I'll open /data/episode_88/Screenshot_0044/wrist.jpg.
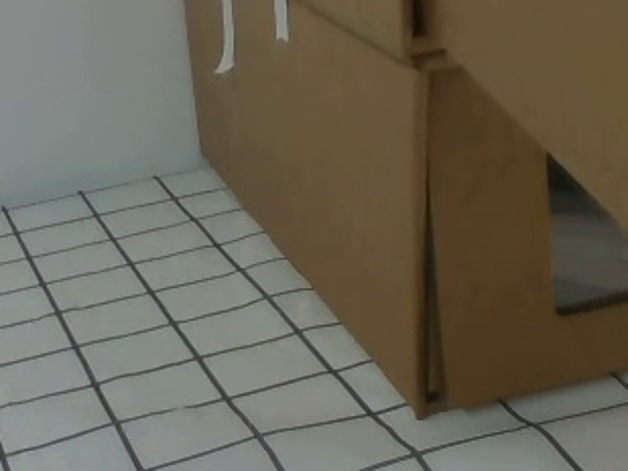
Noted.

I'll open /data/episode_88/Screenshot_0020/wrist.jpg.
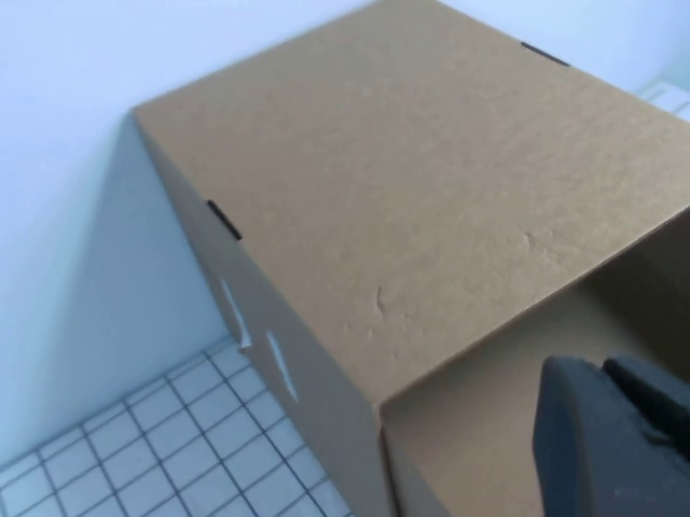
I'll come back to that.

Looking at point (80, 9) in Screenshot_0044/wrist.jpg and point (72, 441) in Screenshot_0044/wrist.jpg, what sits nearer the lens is point (72, 441) in Screenshot_0044/wrist.jpg.
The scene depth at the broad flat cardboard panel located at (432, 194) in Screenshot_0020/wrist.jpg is 0.392 m.
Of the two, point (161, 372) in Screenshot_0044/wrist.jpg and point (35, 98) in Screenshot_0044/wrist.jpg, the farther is point (35, 98) in Screenshot_0044/wrist.jpg.
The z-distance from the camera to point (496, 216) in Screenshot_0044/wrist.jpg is 0.459 m.
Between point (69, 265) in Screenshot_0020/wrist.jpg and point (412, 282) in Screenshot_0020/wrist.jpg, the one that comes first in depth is point (412, 282) in Screenshot_0020/wrist.jpg.
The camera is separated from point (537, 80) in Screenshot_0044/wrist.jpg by 0.347 m.
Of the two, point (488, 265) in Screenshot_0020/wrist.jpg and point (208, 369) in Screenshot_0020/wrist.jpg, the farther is point (208, 369) in Screenshot_0020/wrist.jpg.
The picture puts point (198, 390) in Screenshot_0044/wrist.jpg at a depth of 0.522 m.
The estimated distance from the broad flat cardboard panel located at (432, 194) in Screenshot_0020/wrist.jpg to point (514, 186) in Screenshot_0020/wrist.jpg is 0.048 m.
